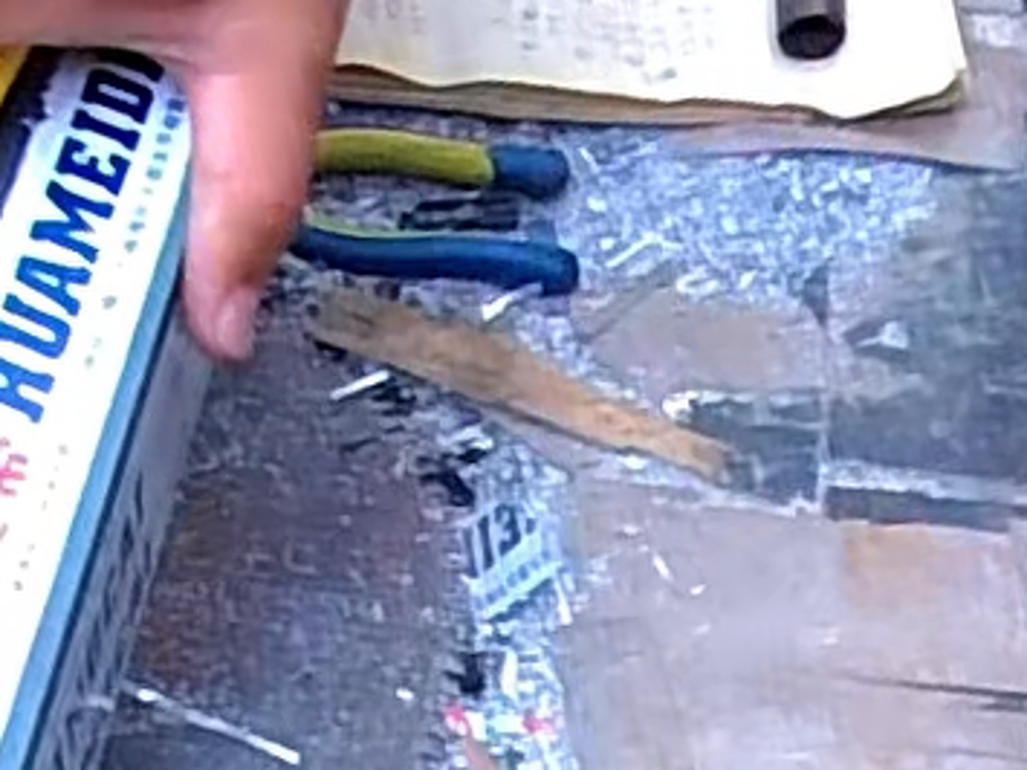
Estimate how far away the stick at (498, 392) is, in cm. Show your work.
Endpoints: (314, 300), (726, 464)
True size ~ 14.3 cm
Size in pixels = sqrt((726 - 314)**2 + (464 - 300)**2) = 443 px
Focal length ~ 1610 px
Depth = focal length * true size / size in pixels = 1610 * 14.3 / 443 = 52.0 cm
